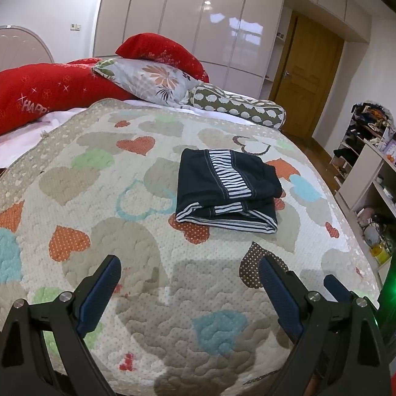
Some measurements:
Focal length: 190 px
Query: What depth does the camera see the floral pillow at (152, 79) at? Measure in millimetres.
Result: The floral pillow at (152, 79) lies at roughly 635 millimetres from the camera.
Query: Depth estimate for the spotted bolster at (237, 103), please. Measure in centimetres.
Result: Relative to the camera, the spotted bolster at (237, 103) sits at a depth of 70.7 centimetres.
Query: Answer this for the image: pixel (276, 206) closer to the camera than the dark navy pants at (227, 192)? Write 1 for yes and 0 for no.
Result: 0
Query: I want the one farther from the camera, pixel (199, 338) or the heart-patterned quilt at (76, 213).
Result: Out of pixel (199, 338) and the heart-patterned quilt at (76, 213), the one further from the camera is the heart-patterned quilt at (76, 213).
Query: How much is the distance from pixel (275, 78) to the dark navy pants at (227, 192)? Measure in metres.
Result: The distance of pixel (275, 78) from the dark navy pants at (227, 192) is about 2.879 metres.
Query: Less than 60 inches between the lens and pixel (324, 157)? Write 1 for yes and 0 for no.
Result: 0
